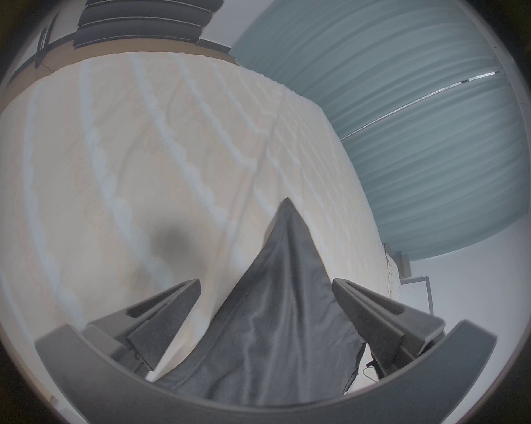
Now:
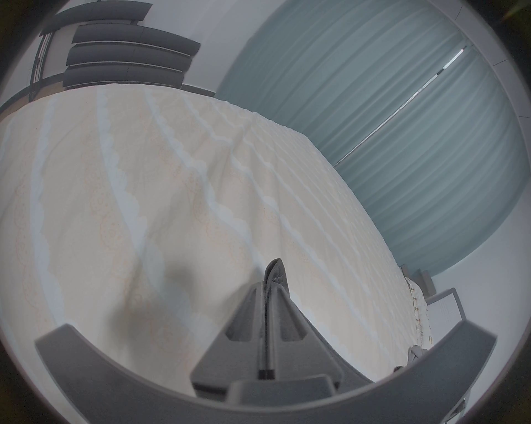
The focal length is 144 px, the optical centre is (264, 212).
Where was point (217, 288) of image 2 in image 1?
[281, 198]
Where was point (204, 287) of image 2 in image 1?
[277, 196]
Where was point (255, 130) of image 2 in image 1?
[285, 105]
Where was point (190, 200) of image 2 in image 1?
[265, 155]
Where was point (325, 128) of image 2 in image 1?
[339, 103]
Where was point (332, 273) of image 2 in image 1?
[329, 213]
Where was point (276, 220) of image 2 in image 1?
[301, 173]
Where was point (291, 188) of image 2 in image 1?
[309, 155]
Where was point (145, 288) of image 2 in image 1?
[256, 191]
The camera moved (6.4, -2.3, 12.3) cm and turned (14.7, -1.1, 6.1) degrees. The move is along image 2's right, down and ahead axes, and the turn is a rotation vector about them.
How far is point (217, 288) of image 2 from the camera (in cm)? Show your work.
Match in image 1: (281, 198)
Lens distortion: too large to triangulate
Estimated depth ≈ 9.2 cm
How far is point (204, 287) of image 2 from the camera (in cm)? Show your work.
Match in image 1: (277, 196)
Lens distortion: too large to triangulate
Estimated depth ≈ 8.7 cm
